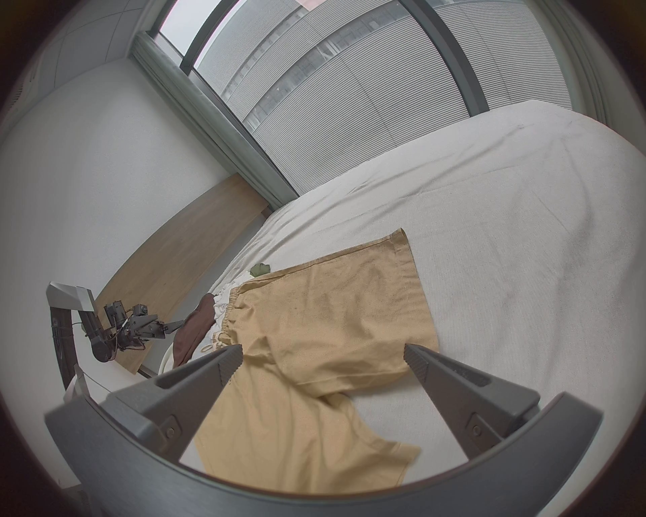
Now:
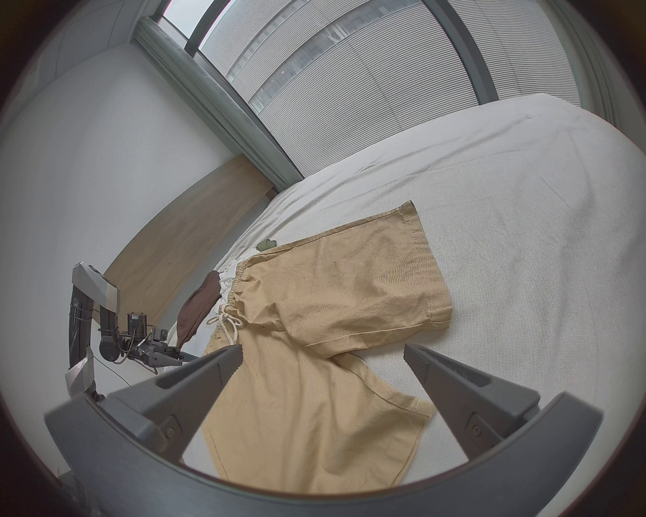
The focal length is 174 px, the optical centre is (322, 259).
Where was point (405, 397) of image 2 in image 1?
[387, 443]
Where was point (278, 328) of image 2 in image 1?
[270, 361]
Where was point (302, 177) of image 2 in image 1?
[296, 195]
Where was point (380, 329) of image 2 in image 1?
[367, 372]
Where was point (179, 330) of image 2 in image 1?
[175, 353]
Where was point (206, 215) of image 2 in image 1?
[201, 235]
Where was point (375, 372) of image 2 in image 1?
[361, 413]
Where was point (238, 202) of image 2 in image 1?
[233, 222]
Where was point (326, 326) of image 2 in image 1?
[314, 366]
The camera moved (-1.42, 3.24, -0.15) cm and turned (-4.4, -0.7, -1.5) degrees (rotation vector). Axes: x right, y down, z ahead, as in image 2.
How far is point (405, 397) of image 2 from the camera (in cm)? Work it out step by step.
Same point in image 1: (387, 443)
Lens distortion: too large to triangulate
Depth ≈ 10.2 cm
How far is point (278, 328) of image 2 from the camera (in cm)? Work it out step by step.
Same point in image 1: (270, 361)
Lens distortion: too large to triangulate
Depth ≈ 27.4 cm
